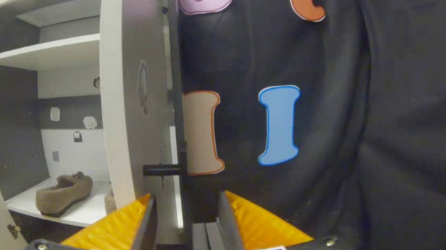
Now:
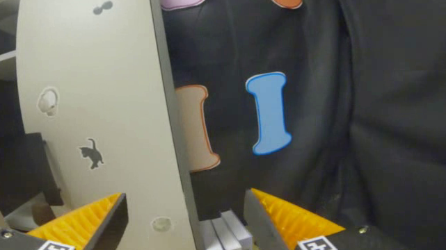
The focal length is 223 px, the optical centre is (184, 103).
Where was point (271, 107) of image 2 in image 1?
[282, 119]
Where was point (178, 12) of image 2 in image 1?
[198, 17]
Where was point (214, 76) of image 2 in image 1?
[228, 83]
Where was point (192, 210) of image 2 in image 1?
[186, 211]
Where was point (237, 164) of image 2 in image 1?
[242, 172]
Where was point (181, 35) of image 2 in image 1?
[199, 41]
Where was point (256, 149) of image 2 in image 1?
[261, 159]
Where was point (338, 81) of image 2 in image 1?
[352, 99]
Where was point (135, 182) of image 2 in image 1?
hidden
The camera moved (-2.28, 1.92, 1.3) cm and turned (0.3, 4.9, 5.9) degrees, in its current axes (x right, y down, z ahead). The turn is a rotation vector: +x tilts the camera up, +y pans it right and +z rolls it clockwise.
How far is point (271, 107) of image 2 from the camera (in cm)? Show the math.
Match in image 1: (282, 119)
Lens distortion: too large to triangulate
Depth by eye ≈ 71.2 cm
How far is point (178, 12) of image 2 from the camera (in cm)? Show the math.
Match in image 1: (198, 17)
Lens distortion: too large to triangulate
Depth by eye ≈ 67.4 cm
